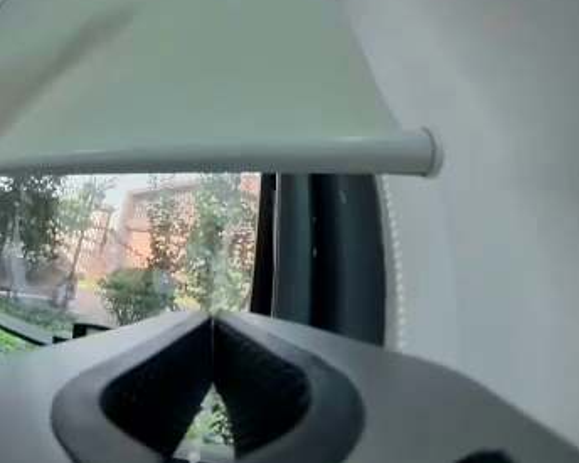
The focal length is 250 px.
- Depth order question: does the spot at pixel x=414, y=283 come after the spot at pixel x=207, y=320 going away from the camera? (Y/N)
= Y
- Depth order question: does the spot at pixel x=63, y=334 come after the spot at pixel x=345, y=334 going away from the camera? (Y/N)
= Y
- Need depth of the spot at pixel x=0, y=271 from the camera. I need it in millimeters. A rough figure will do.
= 345
